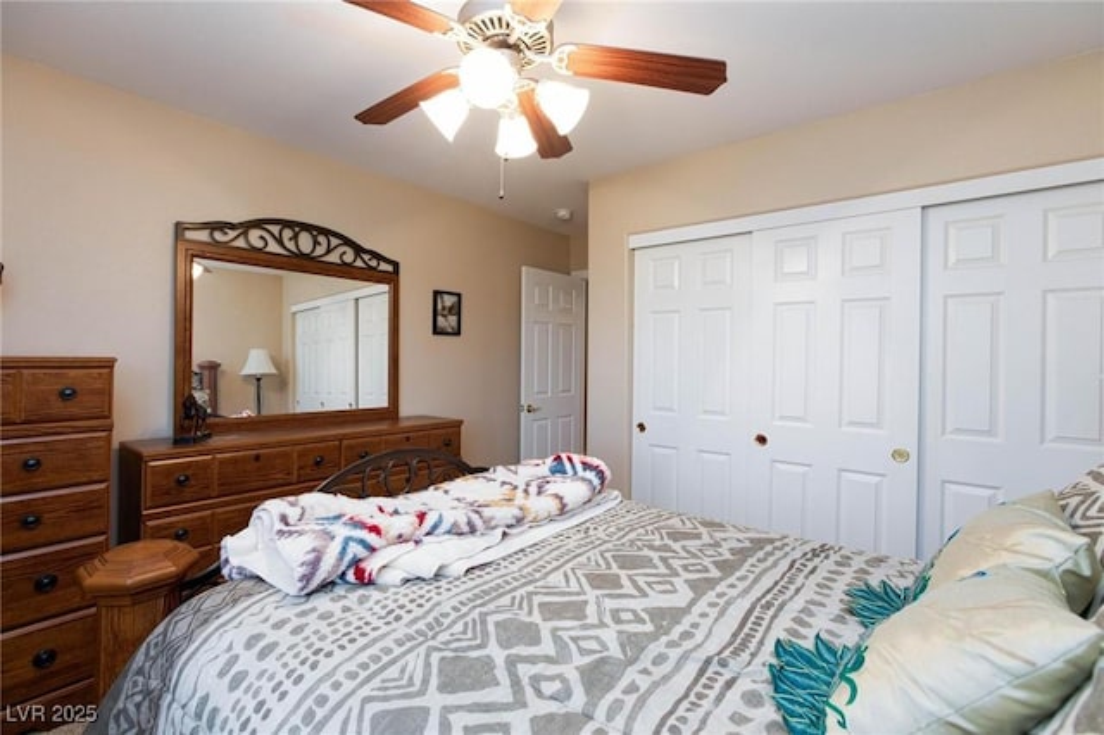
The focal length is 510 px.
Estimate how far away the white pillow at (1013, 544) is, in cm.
88.8
